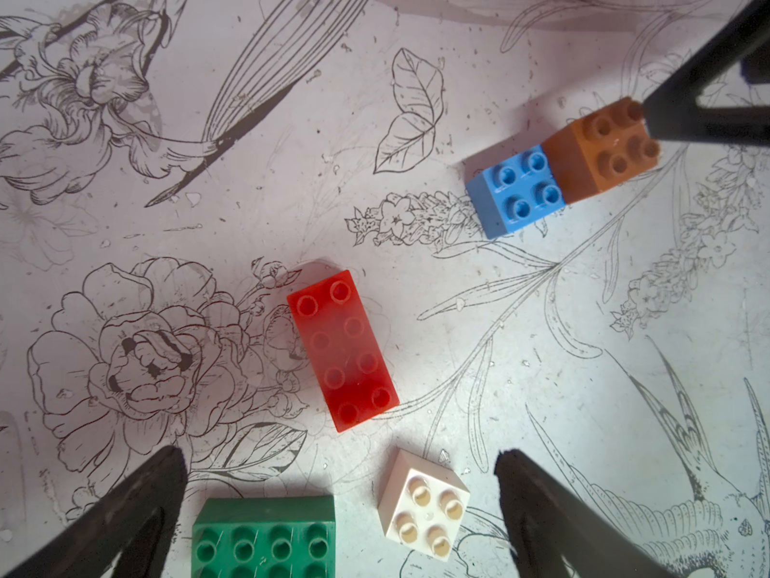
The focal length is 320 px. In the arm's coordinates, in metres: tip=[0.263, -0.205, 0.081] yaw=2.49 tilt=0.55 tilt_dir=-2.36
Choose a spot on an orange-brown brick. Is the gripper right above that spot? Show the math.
Orange-brown brick: pixel (604, 149)
Spot straight below the gripper: (335, 413)
Offset right in the picture ≈ 0.116 m
Offset up in the picture ≈ 0.107 m
Picture right, in the arm's axes = (cos(yaw), sin(yaw)) = (cos(2.49), sin(2.49)) = (-0.795, 0.606)
Picture up, in the arm's axes = (-sin(yaw), cos(yaw)) = (-0.606, -0.795)
Move = offset right * picture right + offset up * picture up = 0.116 * (-0.795, 0.606) + 0.107 * (-0.606, -0.795) = (-0.157, -0.015) m
Target = tip + move = (0.263, -0.205) + (-0.157, -0.015) = (0.106, -0.220) m
Length of the move = sqrt((-0.157)^2 + (-0.015)^2) = 0.158 m
Lined up (within 0.02 m)? 0.158 >= 0.02, so no
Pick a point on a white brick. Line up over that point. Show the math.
White brick: pixel (417, 518)
Spot straight below the gripper: (335, 413)
Offset right in the picture ≈ 0.039 m
Offset up in the picture ≈ -0.047 m
Picture right, in the arm's axes = (cos(yaw), sin(yaw)) = (cos(2.49), sin(2.49)) = (-0.795, 0.606)
Picture up, in the arm's axes = (-sin(yaw), cos(yaw)) = (-0.606, -0.795)
Move = offset right * picture right + offset up * picture up = 0.039 * (-0.795, 0.606) + (-0.047) * (-0.606, -0.795) = (-0.003, 0.061) m
Target = tip + move = (0.263, -0.205) + (-0.003, 0.061) = (0.260, -0.144) m
Length of the move = sqrt((-0.003)^2 + 0.061^2) = 0.061 m
Lined up before the move (within 0.02 m)? 0.061 >= 0.02, so no
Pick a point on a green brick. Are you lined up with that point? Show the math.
Green brick: pixel (254, 536)
Spot straight below the gripper: (335, 413)
Offset right in the picture ≈ -0.036 m
Offset up in the picture ≈ -0.051 m
Picture right, in the arm's axes = (cos(yaw), sin(yaw)) = (cos(2.49), sin(2.49)) = (-0.795, 0.606)
Picture up, in the arm's axes = (-sin(yaw), cos(yaw)) = (-0.606, -0.795)
Move = offset right * picture right + offset up * picture up = -0.036 * (-0.795, 0.606) + (-0.051) * (-0.606, -0.795) = (0.060, 0.019) m
Target = tip + move = (0.263, -0.205) + (0.060, 0.019) = (0.323, -0.186) m
Length of the move = sqrt(0.060^2 + 0.019^2) = 0.063 m
Lined up (within 0.02 m)? 0.063 >= 0.02, so no
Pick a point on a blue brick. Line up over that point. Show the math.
Blue brick: pixel (514, 193)
Spot straight below the gripper: (335, 413)
Offset right in the picture ≈ 0.088 m
Offset up in the picture ≈ 0.096 m
Picture right, in the arm's axes = (cos(yaw), sin(yaw)) = (cos(2.49), sin(2.49)) = (-0.795, 0.606)
Picture up, in the arm's axes = (-sin(yaw), cos(yaw)) = (-0.606, -0.795)
Move = offset right * picture right + offset up * picture up = 0.088 * (-0.795, 0.606) + 0.096 * (-0.606, -0.795) = (-0.128, -0.023) m
Target = tip + move = (0.263, -0.205) + (-0.128, -0.023) = (0.135, -0.228) m
Length of the move = sqrt((-0.128)^2 + (-0.023)^2) = 0.130 m
Lined up before the move (within 0.02 m)? 0.130 >= 0.02, so no
